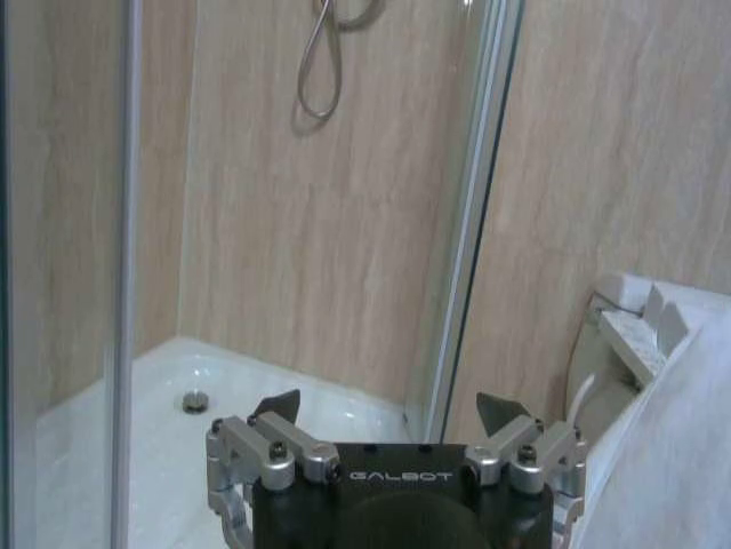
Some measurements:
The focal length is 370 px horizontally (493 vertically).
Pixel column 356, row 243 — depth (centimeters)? roughly 112.8 cm
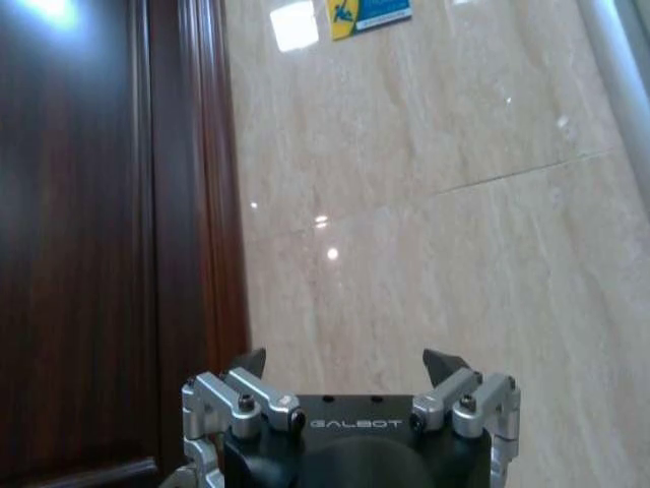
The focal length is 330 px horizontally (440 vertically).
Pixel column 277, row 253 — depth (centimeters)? roughly 44.4 cm
